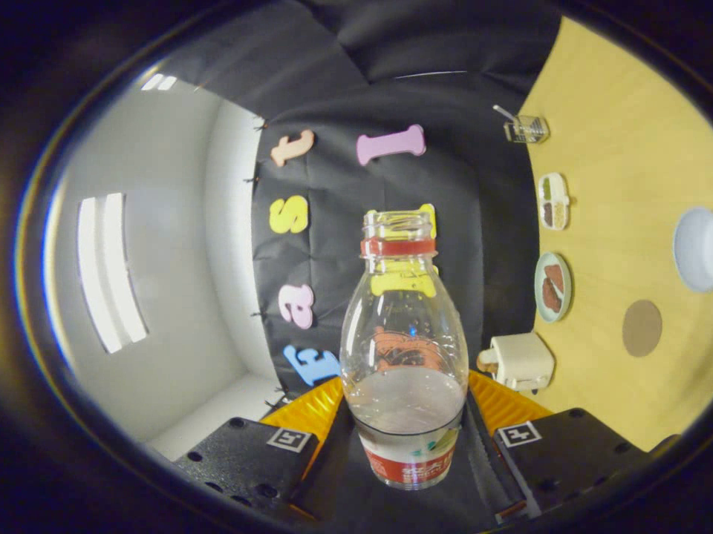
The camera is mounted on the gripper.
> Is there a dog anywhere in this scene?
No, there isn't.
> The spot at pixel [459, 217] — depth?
Approx. 0.718 metres.
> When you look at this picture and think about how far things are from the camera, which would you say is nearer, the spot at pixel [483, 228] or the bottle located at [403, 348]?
The bottle located at [403, 348].
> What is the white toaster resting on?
The toaster is on the light wooden table.
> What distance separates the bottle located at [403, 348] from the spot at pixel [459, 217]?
Approx. 0.733 metres.
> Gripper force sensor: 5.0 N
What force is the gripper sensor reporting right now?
The gripper force sensor reads 5.0 N.
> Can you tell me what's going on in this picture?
A gripper with orange fingers holds a clear plastic bottle in front of a black backdrop with colourful letters, beside a light wooden table set with a toaster and some dishes.
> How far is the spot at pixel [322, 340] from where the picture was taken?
Approx. 1.040 metres.
